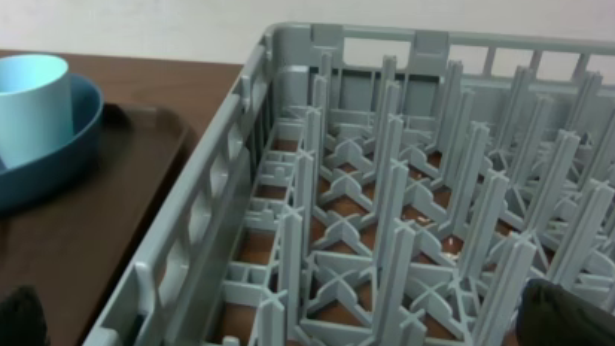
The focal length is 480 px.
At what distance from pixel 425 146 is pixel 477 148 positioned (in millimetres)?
119

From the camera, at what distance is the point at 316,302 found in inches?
11.39

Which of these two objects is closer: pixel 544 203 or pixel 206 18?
pixel 544 203

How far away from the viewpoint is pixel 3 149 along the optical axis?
35.8cm

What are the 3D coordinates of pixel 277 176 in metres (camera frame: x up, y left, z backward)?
(-0.003, 0.025, -0.397)

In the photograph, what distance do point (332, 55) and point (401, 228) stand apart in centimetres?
27.1

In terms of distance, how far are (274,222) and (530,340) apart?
269 millimetres

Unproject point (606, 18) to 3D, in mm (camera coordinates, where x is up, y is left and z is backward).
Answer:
(170, -328, -545)

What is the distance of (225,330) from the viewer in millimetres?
279

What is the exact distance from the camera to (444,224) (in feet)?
1.176

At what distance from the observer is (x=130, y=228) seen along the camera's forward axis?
1.134 feet

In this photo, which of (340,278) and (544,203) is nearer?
(340,278)

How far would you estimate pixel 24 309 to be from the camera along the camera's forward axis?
0.284 ft

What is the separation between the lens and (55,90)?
346 millimetres

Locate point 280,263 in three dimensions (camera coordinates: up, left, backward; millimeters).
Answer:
(-45, 14, -243)

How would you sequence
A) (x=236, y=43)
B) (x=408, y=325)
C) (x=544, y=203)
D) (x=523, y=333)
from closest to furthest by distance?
(x=523, y=333)
(x=408, y=325)
(x=544, y=203)
(x=236, y=43)

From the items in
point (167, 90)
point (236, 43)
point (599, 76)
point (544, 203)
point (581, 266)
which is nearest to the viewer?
point (581, 266)

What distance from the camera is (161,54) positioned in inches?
23.92

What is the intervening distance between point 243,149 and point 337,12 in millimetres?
291

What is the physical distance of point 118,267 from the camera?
31.6 cm

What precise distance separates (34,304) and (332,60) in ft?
1.328

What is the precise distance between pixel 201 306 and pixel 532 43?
1.204ft

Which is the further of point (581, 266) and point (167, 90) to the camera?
point (167, 90)
